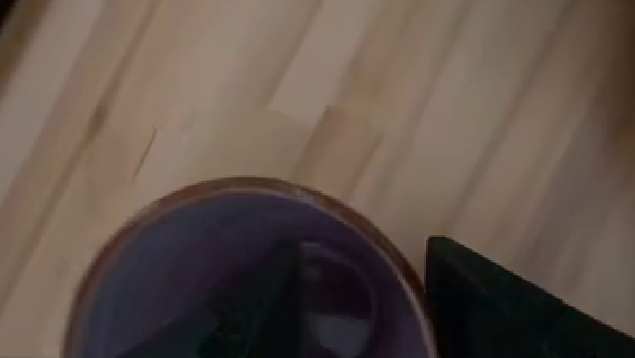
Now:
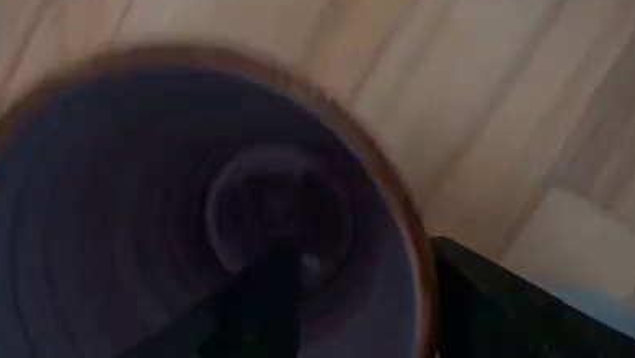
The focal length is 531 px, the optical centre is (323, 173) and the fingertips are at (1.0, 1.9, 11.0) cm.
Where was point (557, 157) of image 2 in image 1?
[520, 247]
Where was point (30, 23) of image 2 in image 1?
[63, 175]
